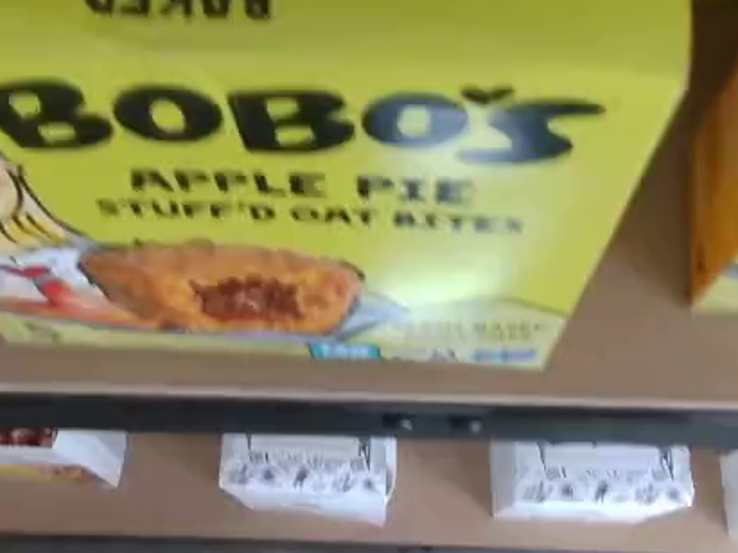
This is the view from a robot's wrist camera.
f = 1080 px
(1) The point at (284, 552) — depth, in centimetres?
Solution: ~98.5 centimetres
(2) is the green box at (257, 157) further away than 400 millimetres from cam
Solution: no
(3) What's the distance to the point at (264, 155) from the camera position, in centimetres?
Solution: ~19.8 centimetres
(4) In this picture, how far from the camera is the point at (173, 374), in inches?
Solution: ~12.2 inches
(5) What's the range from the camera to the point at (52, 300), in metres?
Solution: ~0.270 metres
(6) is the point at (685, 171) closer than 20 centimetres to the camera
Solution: no
